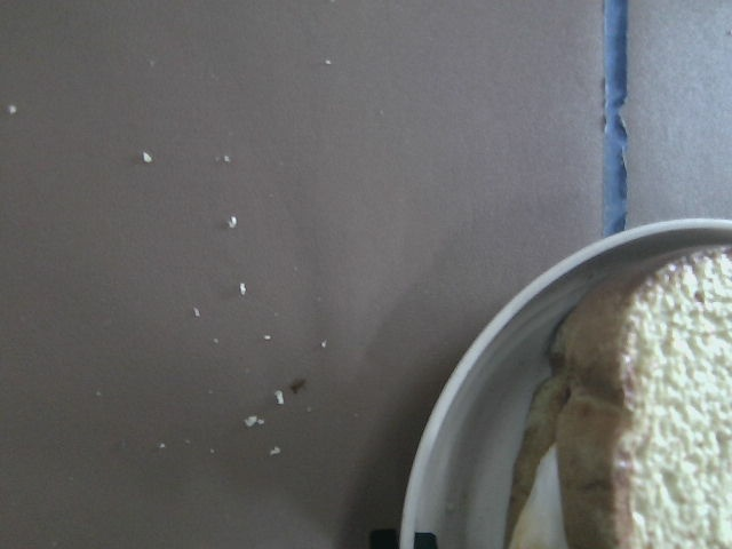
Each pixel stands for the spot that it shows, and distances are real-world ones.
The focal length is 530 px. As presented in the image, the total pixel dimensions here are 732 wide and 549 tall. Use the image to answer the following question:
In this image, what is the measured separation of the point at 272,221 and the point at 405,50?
0.07m

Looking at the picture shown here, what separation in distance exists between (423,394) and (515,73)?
0.11 meters

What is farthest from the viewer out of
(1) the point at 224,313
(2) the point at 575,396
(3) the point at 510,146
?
(3) the point at 510,146

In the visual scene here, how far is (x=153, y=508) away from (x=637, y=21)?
225mm

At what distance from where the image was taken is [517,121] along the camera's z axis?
17.7cm

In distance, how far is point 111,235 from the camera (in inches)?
5.74

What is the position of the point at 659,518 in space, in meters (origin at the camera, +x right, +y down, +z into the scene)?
(0.064, 0.053, 0.116)

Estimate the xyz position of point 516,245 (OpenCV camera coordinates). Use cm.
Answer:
(5.0, -1.1, 17.7)

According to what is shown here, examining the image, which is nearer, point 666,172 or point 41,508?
point 41,508

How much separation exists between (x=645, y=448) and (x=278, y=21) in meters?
0.15

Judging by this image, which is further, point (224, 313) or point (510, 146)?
point (510, 146)

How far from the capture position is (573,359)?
0.444ft

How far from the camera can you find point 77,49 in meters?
0.14

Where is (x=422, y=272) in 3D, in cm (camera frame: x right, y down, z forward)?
(1.8, -0.2, 16.8)

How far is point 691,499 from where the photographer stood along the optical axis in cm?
11.7

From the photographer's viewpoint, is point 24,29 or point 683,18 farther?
point 683,18

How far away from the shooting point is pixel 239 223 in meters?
0.15

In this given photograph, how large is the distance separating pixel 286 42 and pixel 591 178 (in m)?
0.11

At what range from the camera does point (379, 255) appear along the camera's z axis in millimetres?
165

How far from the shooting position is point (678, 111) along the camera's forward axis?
0.19m

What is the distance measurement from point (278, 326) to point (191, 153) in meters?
0.06

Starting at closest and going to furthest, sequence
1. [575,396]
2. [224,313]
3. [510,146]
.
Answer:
[575,396], [224,313], [510,146]

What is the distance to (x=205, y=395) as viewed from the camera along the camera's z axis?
0.496 feet
